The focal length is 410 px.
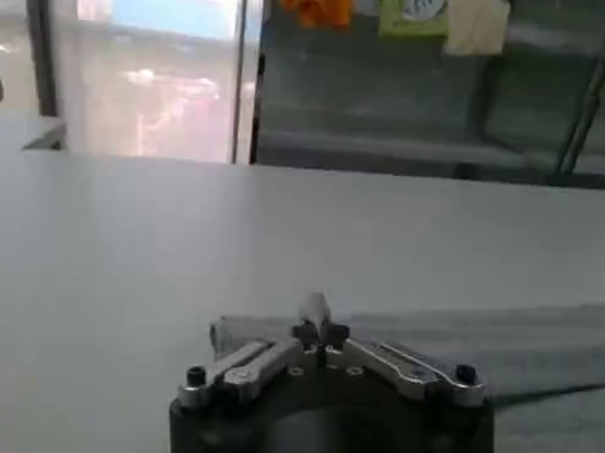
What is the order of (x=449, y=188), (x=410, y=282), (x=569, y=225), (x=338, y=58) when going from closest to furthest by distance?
1. (x=410, y=282)
2. (x=569, y=225)
3. (x=449, y=188)
4. (x=338, y=58)

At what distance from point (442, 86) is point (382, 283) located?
4.758 feet

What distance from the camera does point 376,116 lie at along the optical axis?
156.2 centimetres

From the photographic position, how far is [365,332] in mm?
264

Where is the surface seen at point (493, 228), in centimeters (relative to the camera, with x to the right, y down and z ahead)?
(23.1, 0.2, 49.5)

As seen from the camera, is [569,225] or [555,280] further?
[569,225]

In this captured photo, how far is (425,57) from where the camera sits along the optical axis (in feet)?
4.96

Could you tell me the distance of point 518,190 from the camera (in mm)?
680

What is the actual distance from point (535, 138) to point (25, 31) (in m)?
1.91

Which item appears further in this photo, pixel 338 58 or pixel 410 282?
pixel 338 58

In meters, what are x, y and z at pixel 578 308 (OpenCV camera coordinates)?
(0.225, 0.067, 0.333)

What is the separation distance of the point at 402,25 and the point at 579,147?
66.2 centimetres

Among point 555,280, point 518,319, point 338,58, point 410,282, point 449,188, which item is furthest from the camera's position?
point 338,58

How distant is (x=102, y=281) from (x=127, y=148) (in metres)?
1.52

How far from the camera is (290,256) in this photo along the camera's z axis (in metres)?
0.35

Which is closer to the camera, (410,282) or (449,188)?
(410,282)

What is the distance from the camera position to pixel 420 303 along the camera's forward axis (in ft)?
1.03

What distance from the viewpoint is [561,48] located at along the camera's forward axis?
1.25 metres

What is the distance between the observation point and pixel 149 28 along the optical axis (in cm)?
149.2

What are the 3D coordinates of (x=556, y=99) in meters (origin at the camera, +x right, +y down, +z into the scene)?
(0.945, -0.474, 1.529)

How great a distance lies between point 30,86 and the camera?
149.5 centimetres

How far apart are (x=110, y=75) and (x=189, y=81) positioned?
294 mm

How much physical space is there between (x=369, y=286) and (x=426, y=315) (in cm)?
5.1
